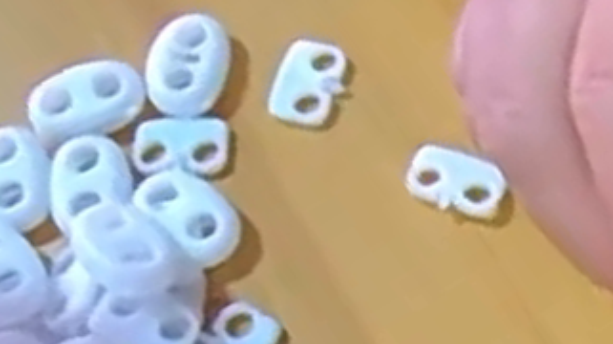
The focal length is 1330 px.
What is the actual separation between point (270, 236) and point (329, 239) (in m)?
0.011

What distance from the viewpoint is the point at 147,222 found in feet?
0.799

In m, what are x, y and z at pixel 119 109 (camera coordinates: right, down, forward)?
(-0.036, -0.012, 0.264)

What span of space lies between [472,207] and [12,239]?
0.278 ft

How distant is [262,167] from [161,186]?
19 millimetres

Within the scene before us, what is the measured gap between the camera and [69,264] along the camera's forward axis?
25.0 cm

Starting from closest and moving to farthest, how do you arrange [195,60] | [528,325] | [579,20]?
[579,20], [528,325], [195,60]

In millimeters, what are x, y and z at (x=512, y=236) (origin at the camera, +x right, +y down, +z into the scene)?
(38, 12, 243)

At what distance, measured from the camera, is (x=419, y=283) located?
0.800 ft

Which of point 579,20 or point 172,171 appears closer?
point 579,20

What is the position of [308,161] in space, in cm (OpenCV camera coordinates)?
(0.0, -0.2, 25.8)

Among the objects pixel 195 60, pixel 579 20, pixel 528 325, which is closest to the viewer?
pixel 579 20

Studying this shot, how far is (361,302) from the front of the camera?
0.243m

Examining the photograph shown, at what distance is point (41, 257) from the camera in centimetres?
25.4

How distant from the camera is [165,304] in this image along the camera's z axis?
23.7cm

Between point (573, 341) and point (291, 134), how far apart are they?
0.223 ft

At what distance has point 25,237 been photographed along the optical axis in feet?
0.834

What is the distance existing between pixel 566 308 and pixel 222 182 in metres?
0.069

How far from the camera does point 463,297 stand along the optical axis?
0.789ft

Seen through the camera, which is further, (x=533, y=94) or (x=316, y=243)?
(x=316, y=243)

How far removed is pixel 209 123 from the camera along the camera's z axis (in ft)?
0.857
